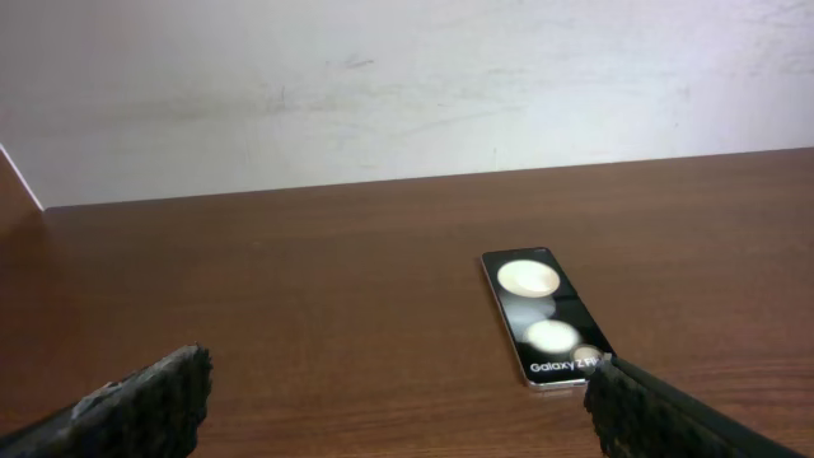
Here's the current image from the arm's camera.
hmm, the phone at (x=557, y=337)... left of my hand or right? Right
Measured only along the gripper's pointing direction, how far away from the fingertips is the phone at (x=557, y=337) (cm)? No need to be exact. 18 centimetres
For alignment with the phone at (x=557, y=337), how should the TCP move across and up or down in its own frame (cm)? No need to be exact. Right 12 centimetres, down 15 centimetres
